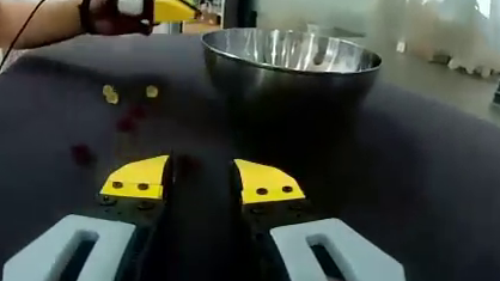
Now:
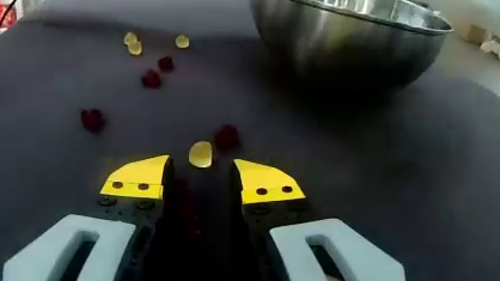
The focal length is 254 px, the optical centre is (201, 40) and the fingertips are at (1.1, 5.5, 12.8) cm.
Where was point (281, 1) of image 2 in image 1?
[226, 59]
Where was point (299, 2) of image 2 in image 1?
[240, 61]
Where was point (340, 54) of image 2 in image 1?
[279, 99]
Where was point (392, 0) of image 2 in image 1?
[334, 43]
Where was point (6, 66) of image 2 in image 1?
[1, 112]
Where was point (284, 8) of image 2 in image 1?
[229, 65]
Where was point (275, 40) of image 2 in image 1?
[226, 90]
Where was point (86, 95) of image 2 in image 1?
[72, 136]
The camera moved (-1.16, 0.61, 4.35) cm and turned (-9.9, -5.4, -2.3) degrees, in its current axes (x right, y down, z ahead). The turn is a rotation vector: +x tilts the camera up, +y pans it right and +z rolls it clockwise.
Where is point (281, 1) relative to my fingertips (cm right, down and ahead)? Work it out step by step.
Same point in image 1: (226, 59)
Lens distortion: too large to triangulate
Depth ≈ 15.8 cm
Right of the camera ≈ 5.2 cm
Down from the camera ≈ -2.5 cm
From the fingertips = (right, down, depth) - fingertips = (5.2, -2.5, 15.8) - (1.1, 5.5, 12.8) = (4.1, -8.0, 3.0) cm
Is that point where the fingertips would close? no
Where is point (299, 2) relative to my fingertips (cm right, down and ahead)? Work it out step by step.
Same point in image 1: (240, 61)
Lens distortion: too large to triangulate
Depth ≈ 14.5 cm
Right of the camera ≈ 6.0 cm
Down from the camera ≈ -2.3 cm
From the fingertips = (right, down, depth) - fingertips = (6.0, -2.3, 14.5) - (1.1, 5.5, 12.8) = (4.9, -7.8, 1.7) cm
Is that point where the fingertips would close? no
